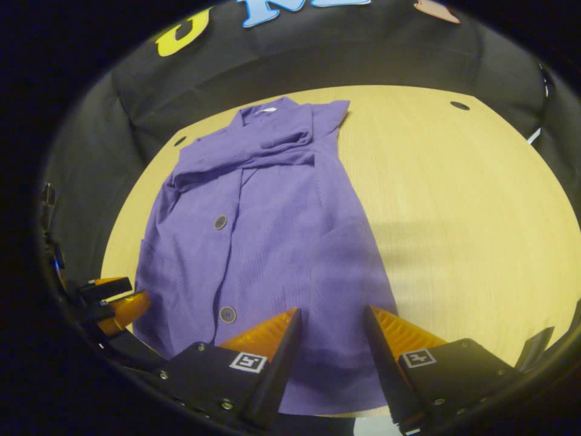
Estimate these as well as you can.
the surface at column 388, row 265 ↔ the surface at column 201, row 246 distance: 22 cm
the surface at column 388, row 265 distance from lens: 16 cm
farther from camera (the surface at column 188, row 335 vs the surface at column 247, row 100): the surface at column 247, row 100
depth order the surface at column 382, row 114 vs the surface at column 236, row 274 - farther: the surface at column 382, row 114
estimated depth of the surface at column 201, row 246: 23 cm
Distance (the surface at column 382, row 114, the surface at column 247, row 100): 45 cm
